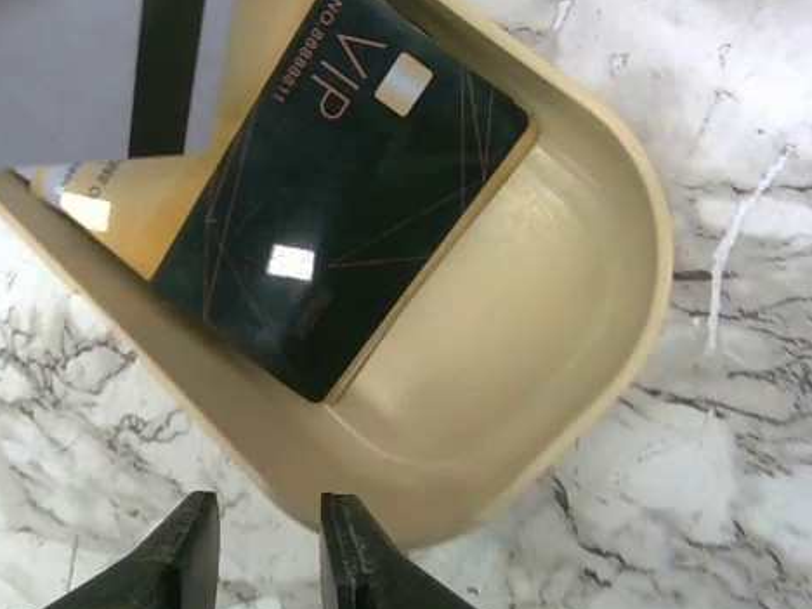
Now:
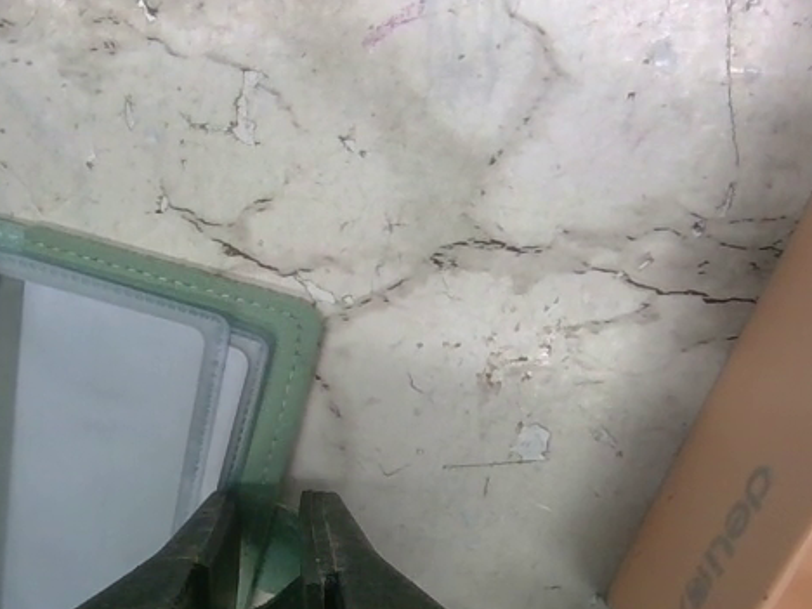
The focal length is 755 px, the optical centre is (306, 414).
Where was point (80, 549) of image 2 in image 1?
out of view
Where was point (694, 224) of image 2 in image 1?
out of view
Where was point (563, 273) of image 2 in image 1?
out of view
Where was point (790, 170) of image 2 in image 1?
out of view
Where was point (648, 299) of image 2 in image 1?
out of view
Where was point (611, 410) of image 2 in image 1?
out of view
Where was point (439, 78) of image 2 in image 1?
out of view
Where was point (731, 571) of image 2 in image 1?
out of view
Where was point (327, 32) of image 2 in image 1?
out of view
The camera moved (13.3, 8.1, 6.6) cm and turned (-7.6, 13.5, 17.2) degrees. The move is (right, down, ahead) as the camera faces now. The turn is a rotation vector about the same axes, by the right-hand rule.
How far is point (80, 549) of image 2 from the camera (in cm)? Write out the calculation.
Same point in image 1: out of view, so can't triangulate
Depth by eye ≈ 15.8 cm
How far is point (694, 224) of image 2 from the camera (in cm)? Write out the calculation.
Same point in image 1: out of view, so can't triangulate
Depth by eye ≈ 12.5 cm
